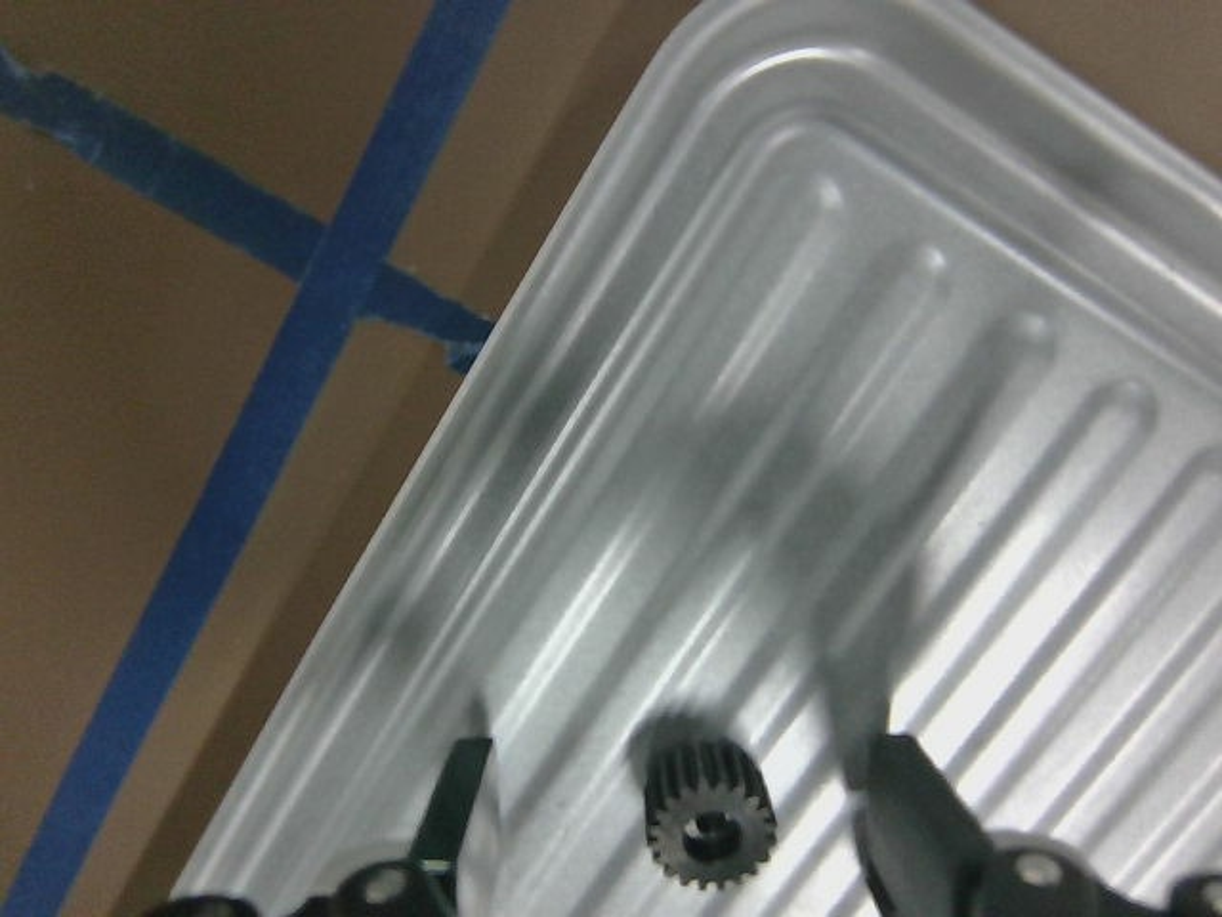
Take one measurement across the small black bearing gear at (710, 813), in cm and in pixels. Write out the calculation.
Real span ≈ 2.0 cm
Edge pixels: (645, 818), (771, 810)
Span in the image = √((771 − 645)² + (818 − 810)²) = 126 px
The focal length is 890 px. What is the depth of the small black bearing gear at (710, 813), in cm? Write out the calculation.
Depth = focal length × real span ÷ span in the image = 890 × 2.0 ÷ 126 = 14.1 cm
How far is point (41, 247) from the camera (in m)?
0.137
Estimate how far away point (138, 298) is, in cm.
13.8
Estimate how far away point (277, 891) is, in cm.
15.9
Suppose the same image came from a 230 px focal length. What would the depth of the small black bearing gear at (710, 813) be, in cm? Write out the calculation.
Depth = focal length × real span ÷ span in the image = 230 × 2.0 ÷ 126 = 3.7 cm
